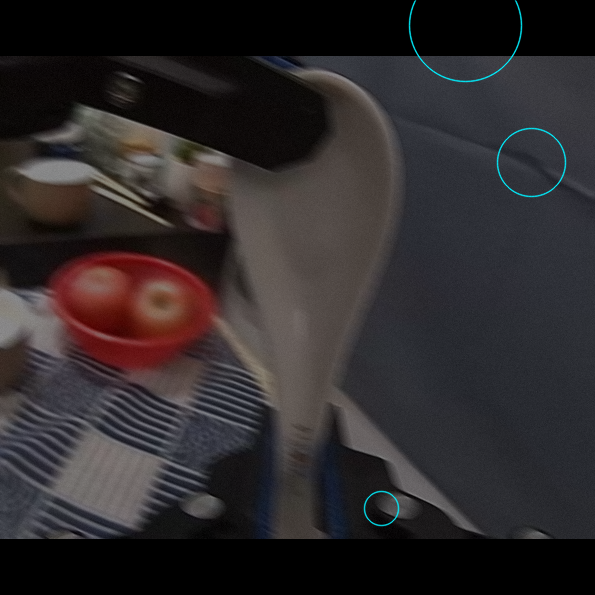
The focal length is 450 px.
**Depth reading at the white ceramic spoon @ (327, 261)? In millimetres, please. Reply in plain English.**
Somewhere near 94 mm.

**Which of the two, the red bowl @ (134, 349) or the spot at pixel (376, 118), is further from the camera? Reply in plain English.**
The red bowl @ (134, 349) lies farther out.

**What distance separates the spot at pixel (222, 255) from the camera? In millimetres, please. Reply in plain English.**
About 665 mm.

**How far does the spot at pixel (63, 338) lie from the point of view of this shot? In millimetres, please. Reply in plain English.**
Its depth is about 449 mm.

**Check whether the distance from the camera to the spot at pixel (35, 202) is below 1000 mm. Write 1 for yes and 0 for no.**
1

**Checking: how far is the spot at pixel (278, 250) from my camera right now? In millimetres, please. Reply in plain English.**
That's 96 mm.

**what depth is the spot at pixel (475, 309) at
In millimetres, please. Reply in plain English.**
It's 372 mm away.

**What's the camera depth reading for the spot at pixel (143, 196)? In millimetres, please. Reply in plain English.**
That's 664 mm.

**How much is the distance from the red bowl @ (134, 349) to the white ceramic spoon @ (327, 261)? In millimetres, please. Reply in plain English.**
That's roughly 358 mm.

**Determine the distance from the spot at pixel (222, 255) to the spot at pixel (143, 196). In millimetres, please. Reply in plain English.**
roughly 159 mm

